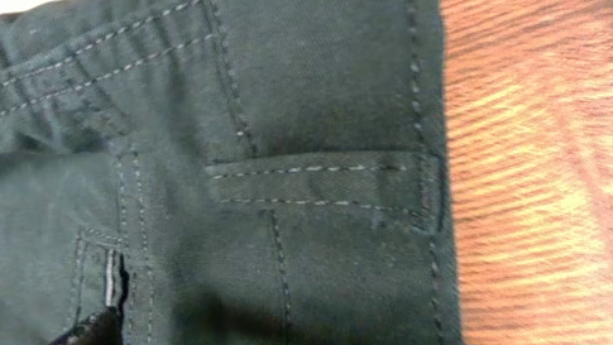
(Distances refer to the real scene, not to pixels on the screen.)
- How distant is point x=212, y=310 from point x=183, y=214? Round it.
- 2 cm
- How distant is point x=464, y=23 from point x=277, y=284? Round it.
- 7 cm
- How distant is point x=582, y=6 from point x=467, y=124? Round it.
- 3 cm
- What's the depth to point x=277, y=284? Round it.
- 8 cm
- depth from camera for point x=582, y=6
Round it.
- 9 cm
